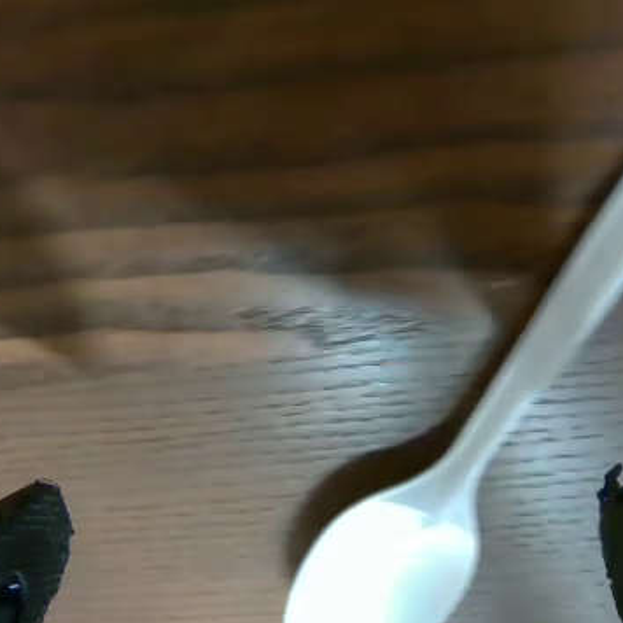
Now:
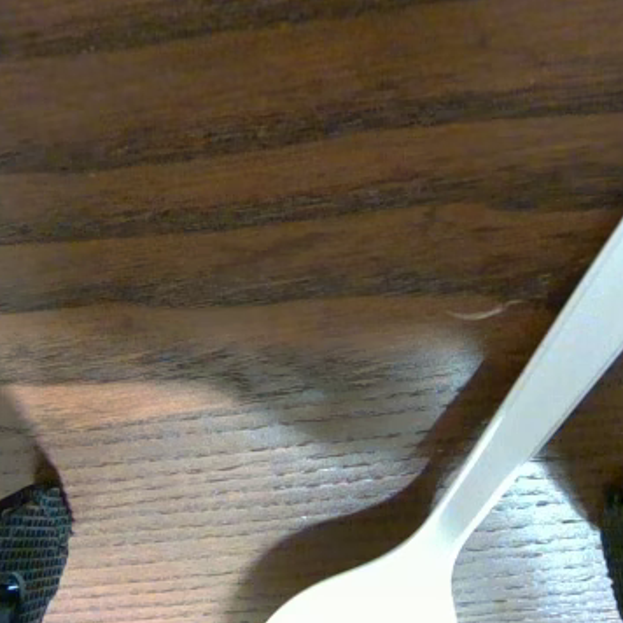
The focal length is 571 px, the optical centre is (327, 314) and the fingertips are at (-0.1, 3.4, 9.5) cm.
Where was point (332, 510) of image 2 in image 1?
[381, 441]
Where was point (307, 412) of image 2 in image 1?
[365, 357]
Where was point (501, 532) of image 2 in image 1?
[512, 465]
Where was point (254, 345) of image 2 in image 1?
[326, 304]
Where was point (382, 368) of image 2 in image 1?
[423, 323]
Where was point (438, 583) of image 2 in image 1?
[459, 508]
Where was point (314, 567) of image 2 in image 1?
[363, 491]
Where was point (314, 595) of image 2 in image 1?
[360, 513]
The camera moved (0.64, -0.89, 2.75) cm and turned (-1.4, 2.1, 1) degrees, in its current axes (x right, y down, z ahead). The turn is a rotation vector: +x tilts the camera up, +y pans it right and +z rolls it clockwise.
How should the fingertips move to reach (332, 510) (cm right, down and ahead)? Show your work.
In image 1: (381, 441)
Lens distortion: small
Without the rotation = (381, 441) rotated by (1.4, -2.1, -1) degrees = (362, 425)
Shift in y = 425 - 510 = -85 px
Pixels from centre = 425 - 314 = 111 px
Depth = (focal length · move down - pixels from centre · move ahead) / shift = (571 · (-0.89) - 111 · 2.75) / (-85) = (-508.19 - 305.25) / (-85) = -813.44 / (-85) = 9.6 cm
Right of the camera = (x - centre x) · depth / focal length = (332 - 327) · 9.6 / 571 = 0.1 cm
Down from the camera = (y - centre y) · depth / focal length = (510 - 314) · 9.6 / 571 = 3.3 cm
Offset = (right, down, depth) - fingertips = (0.1, 3.3, 9.6) - (-0.1, 3.4, 9.5) = (0.2, -0.1, 0.1) cm
Is that point where the fingertips would close? yes
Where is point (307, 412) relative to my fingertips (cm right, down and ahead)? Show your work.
In image 1: (365, 357)
Lens distortion: small
Without the rotation = (365, 357) rotated by (1.4, -2.1, -1) degrees = (345, 342)
Shift in y = 342 - 412 = -70 px
Pixels from centre = 342 - 314 = 28 px
Depth = (focal length · move down - pixels from centre · move ahead) / shift = (571 · (-0.89) - 28 · 2.75) / (-70) = (-508.19 - 77) / (-70) = -585.19 / (-70) = 8.4 cm
Right of the camera = (x - centre x) · depth / focal length = (307 - 327) · 8.4 / 571 = -0.3 cm
Down from the camera = (y - centre y) · depth / focal length = (412 - 314) · 8.4 / 571 = 1.4 cm
Offset = (right, down, depth) - fingertips = (-0.3, 1.4, 8.4) - (-0.1, 3.4, 9.5) = (-0.2, -2.0, -1.1) cm
Is that point where the fingertips would close? no
